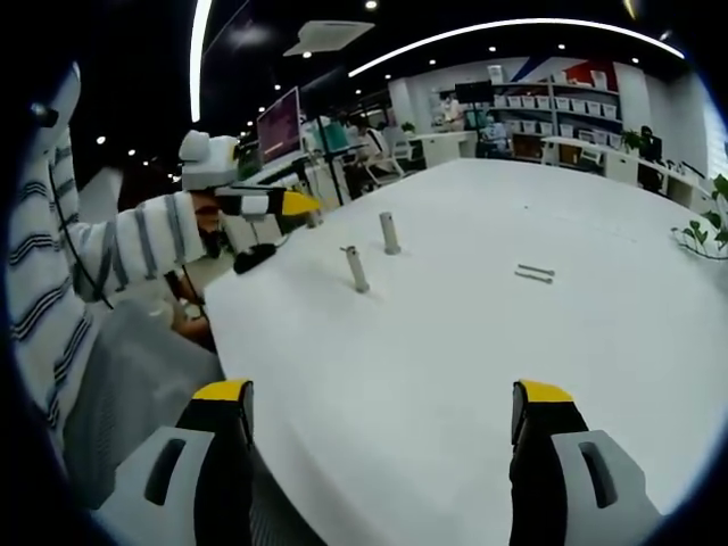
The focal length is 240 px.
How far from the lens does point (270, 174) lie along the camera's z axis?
59.9cm

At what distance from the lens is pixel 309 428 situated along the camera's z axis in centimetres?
17.1

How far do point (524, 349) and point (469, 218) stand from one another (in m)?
0.31

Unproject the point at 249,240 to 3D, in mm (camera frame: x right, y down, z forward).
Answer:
(-1115, -329, 1913)

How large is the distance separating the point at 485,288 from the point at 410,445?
195mm

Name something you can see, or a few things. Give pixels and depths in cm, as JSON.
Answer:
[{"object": "pins", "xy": [356, 269], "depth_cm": 30.0}]

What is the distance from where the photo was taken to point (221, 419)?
50 mm

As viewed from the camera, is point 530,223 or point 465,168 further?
point 465,168

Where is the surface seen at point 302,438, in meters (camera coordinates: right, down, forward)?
(-0.062, 0.136, 0.163)

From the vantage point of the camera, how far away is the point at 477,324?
226 mm

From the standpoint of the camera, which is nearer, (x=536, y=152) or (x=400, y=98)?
(x=536, y=152)

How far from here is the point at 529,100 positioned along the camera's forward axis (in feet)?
9.74

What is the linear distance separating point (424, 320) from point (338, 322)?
0.10 m

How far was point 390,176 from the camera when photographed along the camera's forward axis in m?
2.29

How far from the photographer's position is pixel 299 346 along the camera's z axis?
0.26 m

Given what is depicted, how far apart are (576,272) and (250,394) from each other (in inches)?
14.12

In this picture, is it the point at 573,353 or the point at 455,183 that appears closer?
the point at 573,353

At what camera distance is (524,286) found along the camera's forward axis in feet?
0.82
